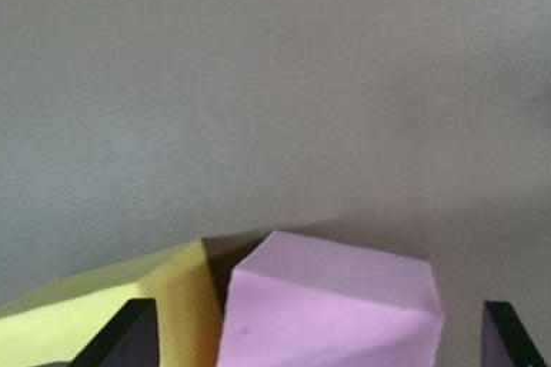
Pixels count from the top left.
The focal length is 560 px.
i need the depth for the adjoining yellow block at pixel column 80, row 323
From where the picture was taken, the adjoining yellow block at pixel column 80, row 323 is about 16.2 centimetres away.

Measure the gap from the fingertips to the pink block at pixel column 323, row 360.
The pink block at pixel column 323, row 360 lies roughly 0.8 centimetres from the fingertips.

With respect to the gripper, is the adjoining yellow block at pixel column 80, row 323 located on the left or on the right?
With respect to the fingers, the adjoining yellow block at pixel column 80, row 323 is located on the left.

